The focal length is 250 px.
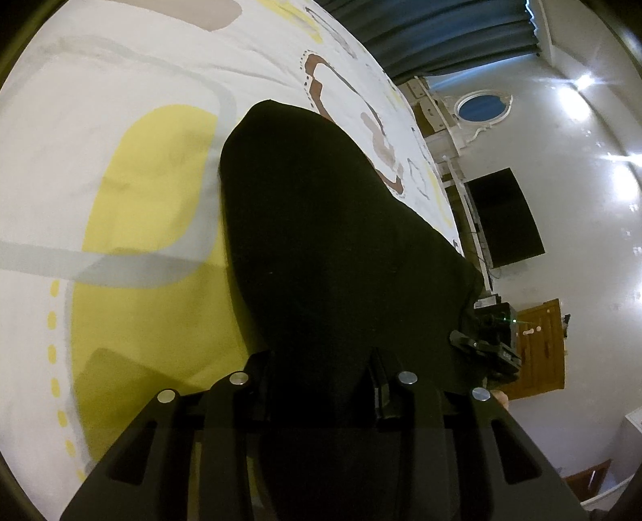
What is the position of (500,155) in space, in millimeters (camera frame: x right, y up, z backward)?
(1827, 1093, -1885)

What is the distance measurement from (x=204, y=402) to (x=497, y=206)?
2310mm

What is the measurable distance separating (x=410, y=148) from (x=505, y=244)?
5.106 ft

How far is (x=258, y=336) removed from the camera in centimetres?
11.5

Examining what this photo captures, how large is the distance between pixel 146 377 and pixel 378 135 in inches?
18.38

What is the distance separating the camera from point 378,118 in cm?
46.2

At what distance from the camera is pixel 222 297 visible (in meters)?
0.106

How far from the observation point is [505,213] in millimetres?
1642

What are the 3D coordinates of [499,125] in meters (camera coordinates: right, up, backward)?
(1.955, 1.513, -1.902)

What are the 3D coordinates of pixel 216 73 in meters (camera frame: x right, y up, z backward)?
(-0.078, 0.141, -0.135)

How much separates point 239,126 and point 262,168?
0.121 feet

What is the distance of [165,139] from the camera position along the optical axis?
0.322ft

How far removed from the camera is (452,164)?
6.956 ft

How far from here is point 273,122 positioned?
5.01 inches

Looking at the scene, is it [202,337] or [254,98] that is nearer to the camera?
[202,337]

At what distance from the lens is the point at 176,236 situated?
3.75 inches

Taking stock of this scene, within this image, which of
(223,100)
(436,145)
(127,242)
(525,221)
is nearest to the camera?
(127,242)

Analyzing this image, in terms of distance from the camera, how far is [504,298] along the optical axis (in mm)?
1666

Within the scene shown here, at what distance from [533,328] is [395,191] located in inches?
66.15

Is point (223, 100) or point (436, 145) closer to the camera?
point (223, 100)

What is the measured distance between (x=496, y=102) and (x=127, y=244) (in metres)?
3.376

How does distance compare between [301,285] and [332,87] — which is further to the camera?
[332,87]

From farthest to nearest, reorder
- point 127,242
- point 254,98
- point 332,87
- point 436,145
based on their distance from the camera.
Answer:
point 436,145 > point 332,87 > point 254,98 > point 127,242
